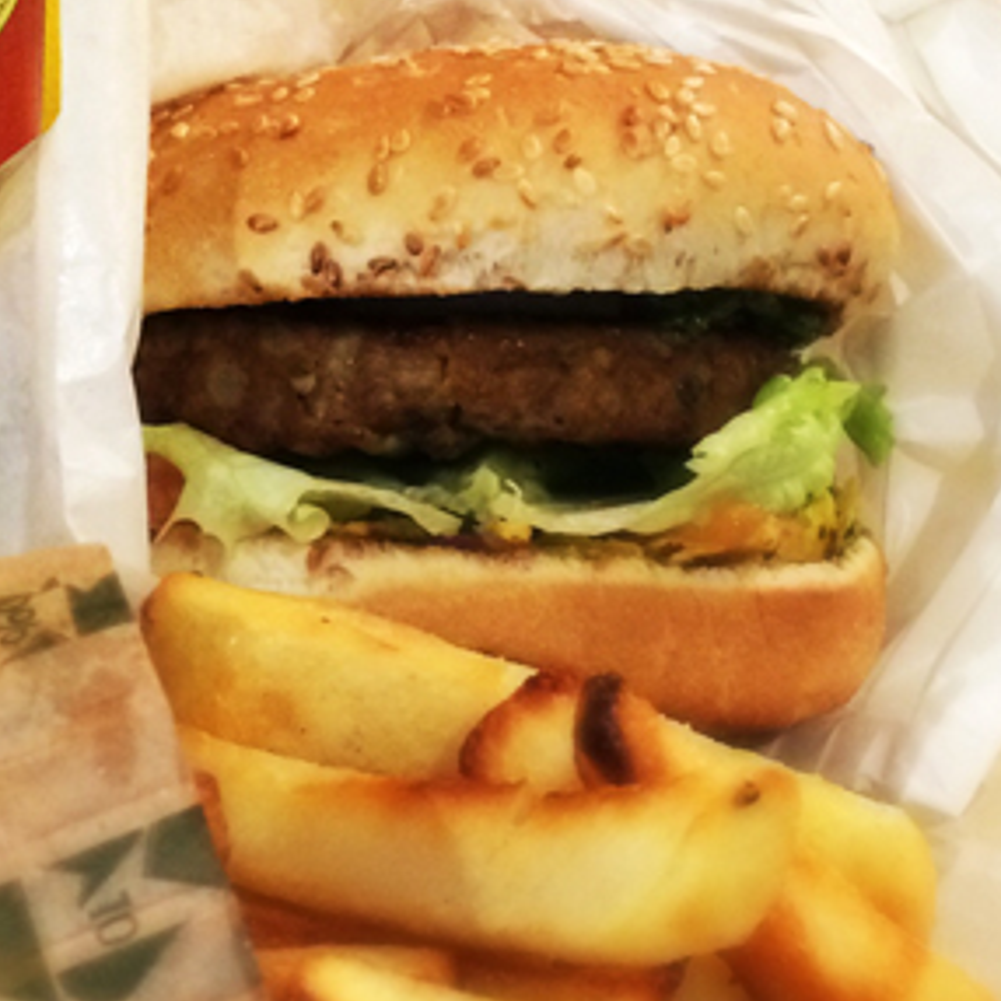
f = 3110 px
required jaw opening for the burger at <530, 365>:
118 mm
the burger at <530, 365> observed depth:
458 mm
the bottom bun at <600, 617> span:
106 mm
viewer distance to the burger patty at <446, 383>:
455 mm
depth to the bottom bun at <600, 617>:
453 mm
